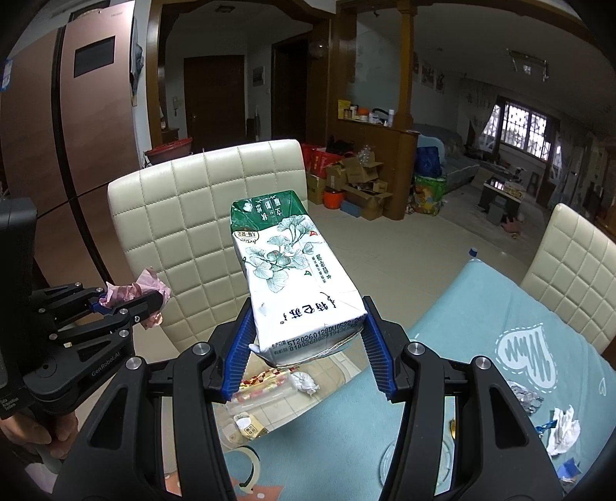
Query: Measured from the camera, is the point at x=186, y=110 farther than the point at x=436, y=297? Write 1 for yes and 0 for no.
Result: 1
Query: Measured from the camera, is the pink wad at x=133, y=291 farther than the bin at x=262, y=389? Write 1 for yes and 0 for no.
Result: 0
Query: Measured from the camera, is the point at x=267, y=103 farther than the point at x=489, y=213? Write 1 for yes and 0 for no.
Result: 1
